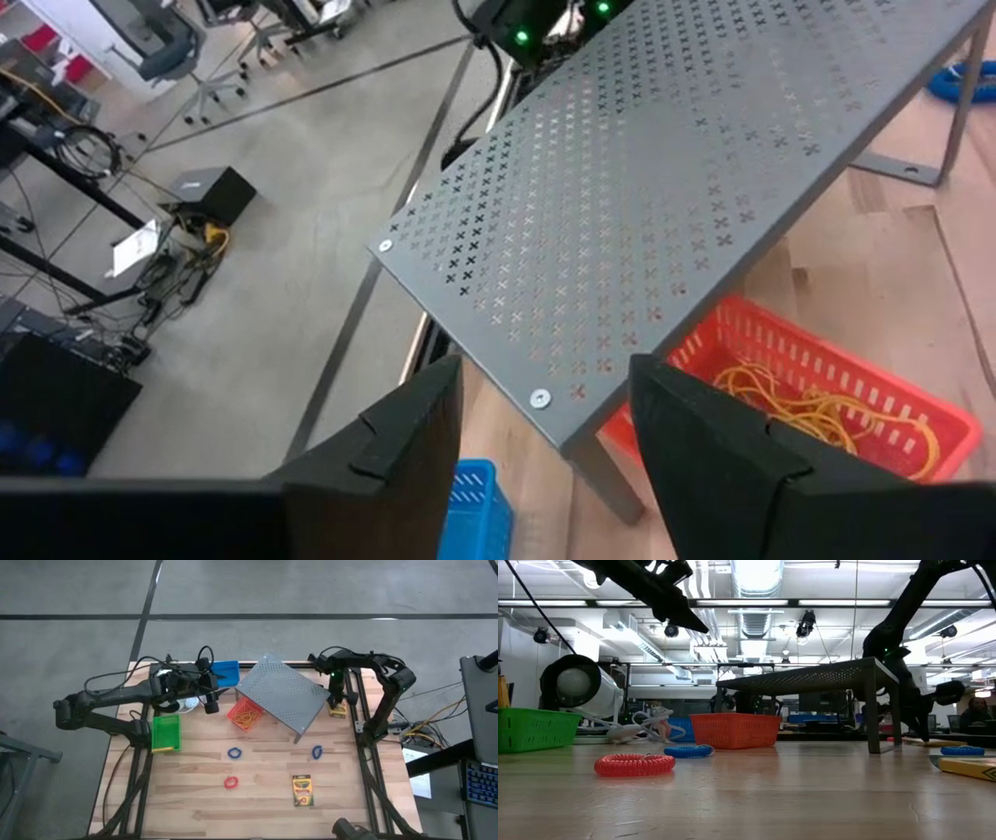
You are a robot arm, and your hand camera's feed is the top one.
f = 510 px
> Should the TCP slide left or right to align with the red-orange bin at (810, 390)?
right
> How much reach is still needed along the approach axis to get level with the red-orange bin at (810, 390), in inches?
5.8
